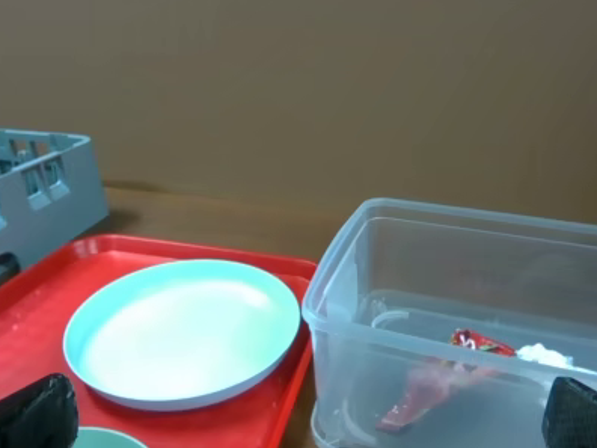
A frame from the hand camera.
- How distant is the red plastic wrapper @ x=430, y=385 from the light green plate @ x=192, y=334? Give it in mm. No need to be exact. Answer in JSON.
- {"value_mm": 216}
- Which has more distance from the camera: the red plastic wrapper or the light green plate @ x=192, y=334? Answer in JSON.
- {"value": "light green plate"}
